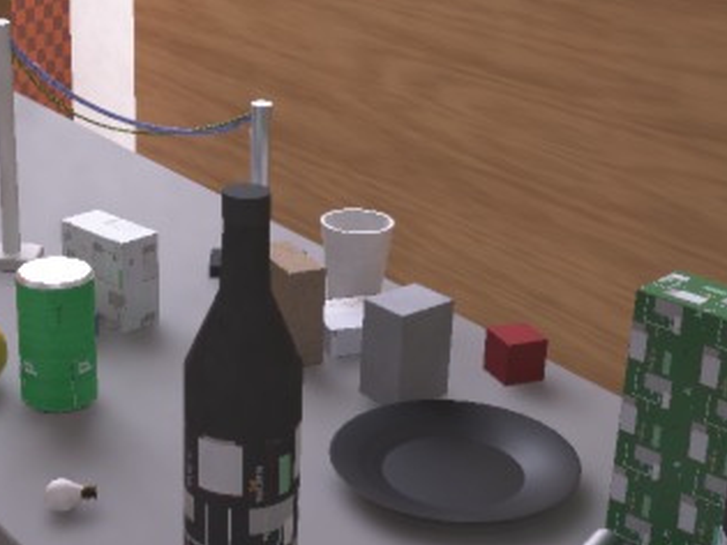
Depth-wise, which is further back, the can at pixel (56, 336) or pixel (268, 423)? The can at pixel (56, 336).
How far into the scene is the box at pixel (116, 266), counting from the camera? 4.5 ft.
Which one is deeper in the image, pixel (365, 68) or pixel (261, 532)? Pixel (365, 68).
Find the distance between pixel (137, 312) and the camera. 4.6 ft.
